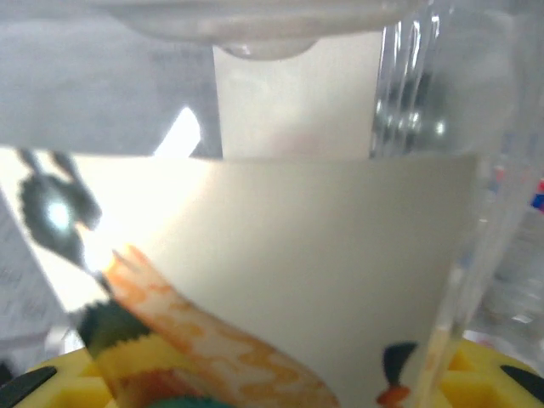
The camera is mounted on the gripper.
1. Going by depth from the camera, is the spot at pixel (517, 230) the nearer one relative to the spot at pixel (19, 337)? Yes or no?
Yes
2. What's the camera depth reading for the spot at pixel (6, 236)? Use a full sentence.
From where the picture was taken, the spot at pixel (6, 236) is about 71.9 centimetres away.
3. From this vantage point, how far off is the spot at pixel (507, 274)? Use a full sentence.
The camera sees the spot at pixel (507, 274) at a depth of 40.1 centimetres.
